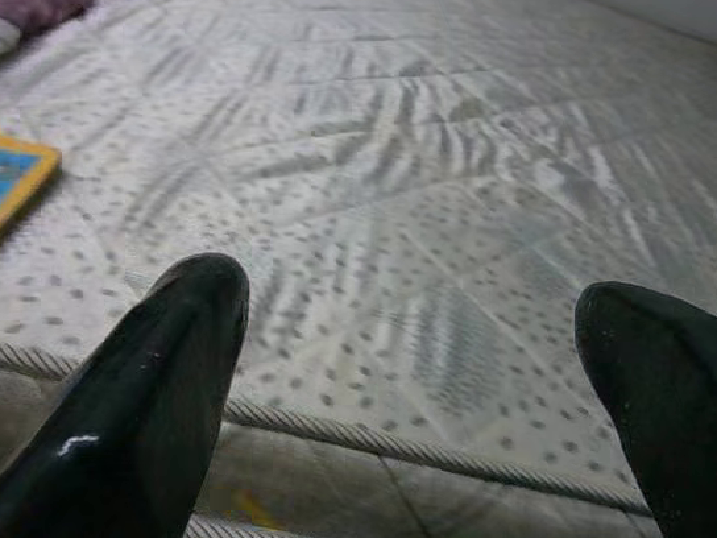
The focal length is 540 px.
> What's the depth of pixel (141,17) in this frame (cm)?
The depth is 55.7 cm.
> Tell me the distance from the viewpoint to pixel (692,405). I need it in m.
Depth: 0.067 m.
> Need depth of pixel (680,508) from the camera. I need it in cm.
7.1 cm or so.
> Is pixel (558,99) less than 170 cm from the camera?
Yep
